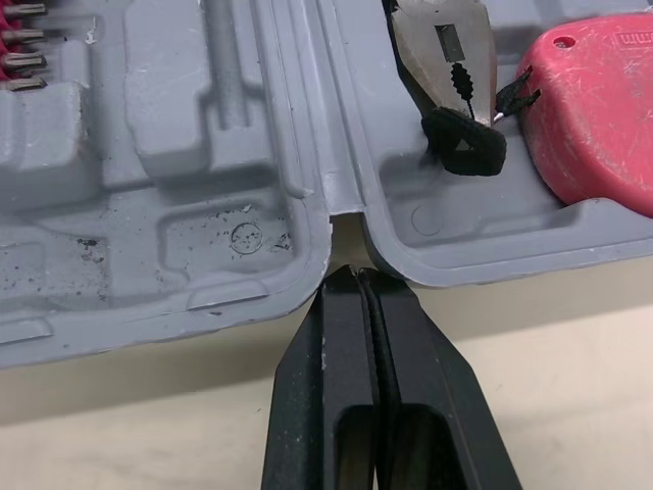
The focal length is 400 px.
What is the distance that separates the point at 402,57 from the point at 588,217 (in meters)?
0.062

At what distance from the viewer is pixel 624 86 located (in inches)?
4.19

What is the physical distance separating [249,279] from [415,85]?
0.222ft

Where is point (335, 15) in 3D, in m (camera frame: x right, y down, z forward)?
(0.002, -0.062, 0.105)

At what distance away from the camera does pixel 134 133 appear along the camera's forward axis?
9.5 cm

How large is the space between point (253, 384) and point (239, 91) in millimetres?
79

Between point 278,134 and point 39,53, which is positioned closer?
point 278,134

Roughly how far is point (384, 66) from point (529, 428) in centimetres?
10.1

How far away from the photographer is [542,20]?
0.403ft

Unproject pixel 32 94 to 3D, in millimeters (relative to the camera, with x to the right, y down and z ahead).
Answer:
(-73, -38, 98)

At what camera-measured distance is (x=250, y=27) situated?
0.111 metres

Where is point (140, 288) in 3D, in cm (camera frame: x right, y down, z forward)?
(-4.8, 1.0, 10.3)

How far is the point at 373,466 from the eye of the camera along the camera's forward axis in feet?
0.200

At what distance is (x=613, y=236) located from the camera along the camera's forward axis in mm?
91

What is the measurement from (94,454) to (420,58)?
0.432ft

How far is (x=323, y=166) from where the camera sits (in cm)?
9.2

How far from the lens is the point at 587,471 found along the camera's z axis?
0.101 metres

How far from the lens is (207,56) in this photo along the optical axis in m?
0.102
